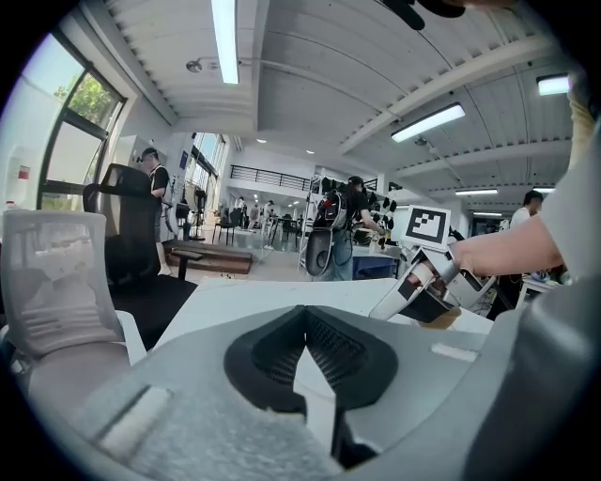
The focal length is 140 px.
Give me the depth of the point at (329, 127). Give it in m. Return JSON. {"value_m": 2.38}
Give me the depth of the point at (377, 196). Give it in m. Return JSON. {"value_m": 2.86}
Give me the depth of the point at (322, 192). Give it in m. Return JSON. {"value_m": 2.50}
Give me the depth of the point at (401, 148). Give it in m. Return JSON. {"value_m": 2.46}
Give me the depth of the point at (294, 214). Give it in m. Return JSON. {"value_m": 4.72}
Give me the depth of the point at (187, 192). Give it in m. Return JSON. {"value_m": 3.05}
